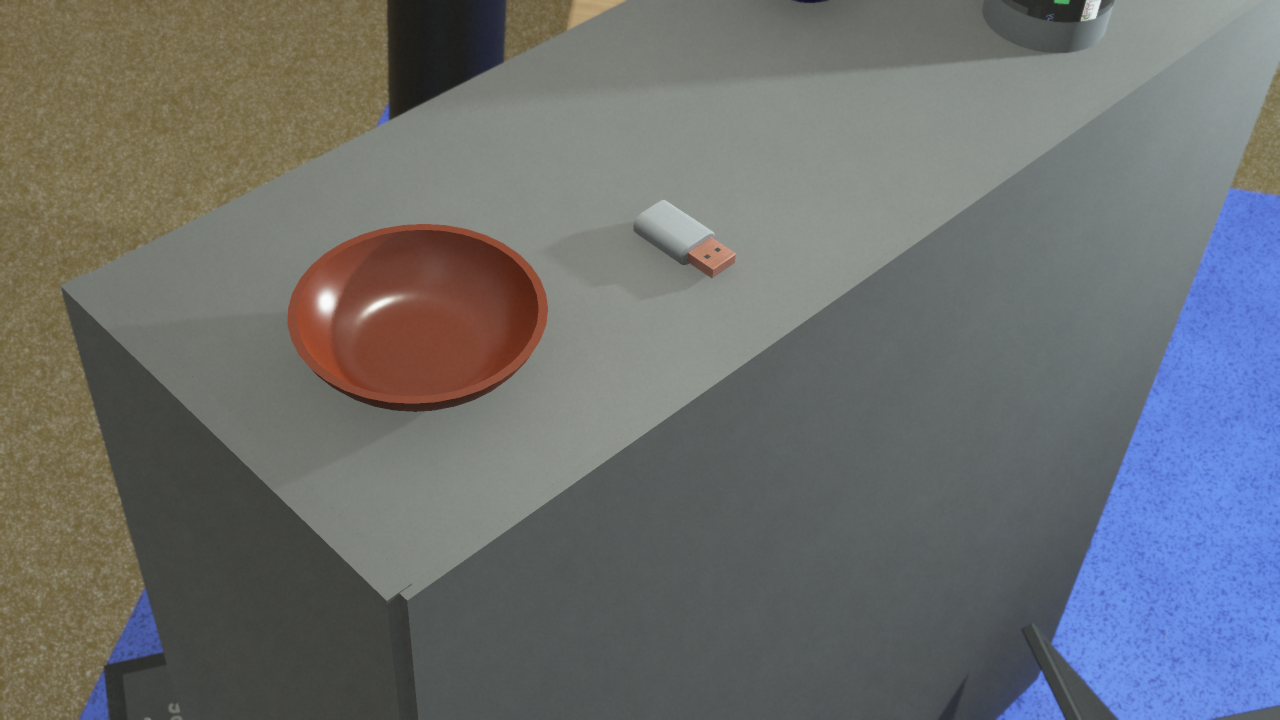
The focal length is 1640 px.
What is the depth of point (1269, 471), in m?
1.290
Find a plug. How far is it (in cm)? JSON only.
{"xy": [683, 238], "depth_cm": 57.0}
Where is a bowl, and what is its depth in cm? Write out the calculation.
Location: (417, 316)
Edges: (288, 318), (546, 318)
Apparent size = 546 - 288 = 258 px
Actual size ≈ 8.1 cm
Depth = focal length * actual size / apparent size = 1640 * 8.1 / 258 = 51.5 cm
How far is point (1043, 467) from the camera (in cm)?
86.3
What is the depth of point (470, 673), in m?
0.522
